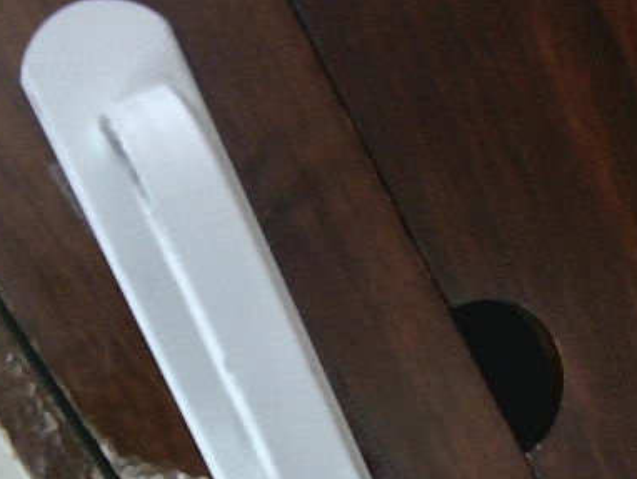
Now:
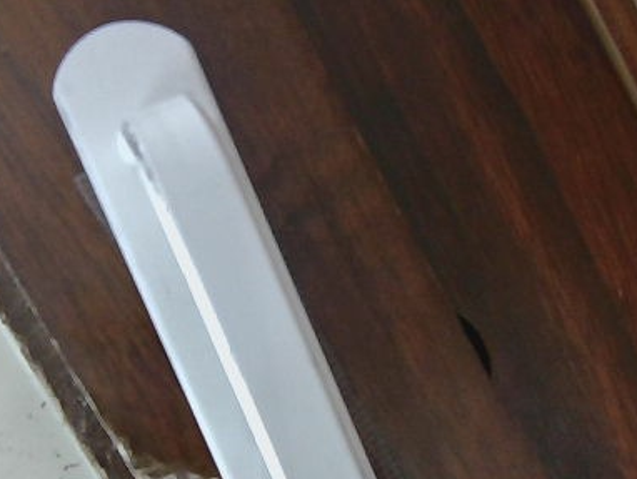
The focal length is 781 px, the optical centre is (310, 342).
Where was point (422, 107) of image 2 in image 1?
[492, 36]
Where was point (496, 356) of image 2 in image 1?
[571, 363]
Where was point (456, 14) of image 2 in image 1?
out of view
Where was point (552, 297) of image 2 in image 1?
out of view
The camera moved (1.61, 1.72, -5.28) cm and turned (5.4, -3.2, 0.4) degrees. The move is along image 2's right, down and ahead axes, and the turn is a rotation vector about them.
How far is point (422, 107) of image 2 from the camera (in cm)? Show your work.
Same point in image 1: (492, 36)
Lens distortion: small
Without the rotation = (492, 36) rotated by (-5.4, 3.2, -0.4) degrees = (530, 113)
Shift in x = 530 - 422 = 108 px
Pixels from centre = 530 - 310 = 220 px
Depth = (focal length * move right - pixels from centre * move ahead) / shift = (781 * 1.61 - 220 * (-5.28)) / 108 = (1257.41 - (-1161.6)) / 108 = 2419.01 / 108 = 22.4 cm
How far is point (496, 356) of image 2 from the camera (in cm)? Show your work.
Same point in image 1: (571, 363)
Lens distortion: small
Without the rotation = (571, 363) rotated by (-5.4, 3.2, -0.4) degrees = (623, 436)
Shift in x = 623 - 496 = 127 px
Pixels from centre = 623 - 310 = 313 px
Depth = (focal length * move right - pixels from centre * move ahead) / shift = (781 * 1.61 - 313 * (-5.28)) / 127 = (1257.41 - (-1652.64)) / 127 = 2910.05 / 127 = 22.9 cm
